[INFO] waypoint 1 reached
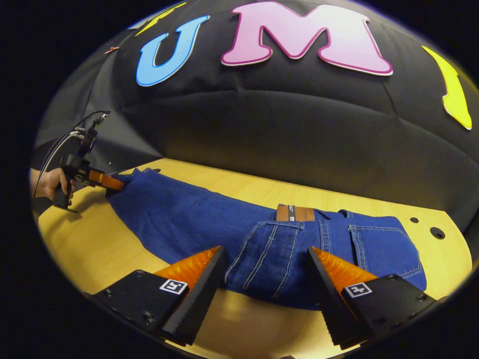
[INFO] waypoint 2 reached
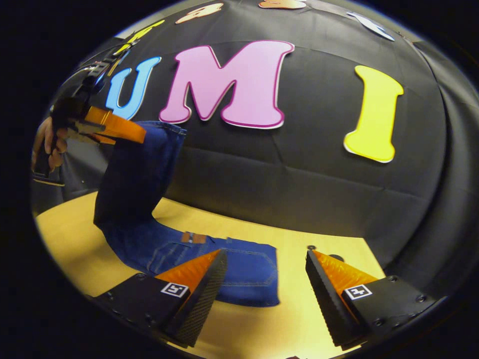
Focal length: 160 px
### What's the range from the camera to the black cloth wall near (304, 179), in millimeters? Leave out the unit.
390

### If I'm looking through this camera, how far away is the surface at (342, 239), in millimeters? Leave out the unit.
400

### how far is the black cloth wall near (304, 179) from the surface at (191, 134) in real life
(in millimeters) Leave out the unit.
352

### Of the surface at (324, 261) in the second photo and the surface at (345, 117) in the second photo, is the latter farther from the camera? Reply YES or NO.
YES.

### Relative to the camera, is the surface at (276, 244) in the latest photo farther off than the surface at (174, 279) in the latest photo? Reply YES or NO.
YES.

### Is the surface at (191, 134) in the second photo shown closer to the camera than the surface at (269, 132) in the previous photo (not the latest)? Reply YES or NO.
NO.

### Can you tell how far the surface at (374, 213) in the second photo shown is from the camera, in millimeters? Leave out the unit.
339

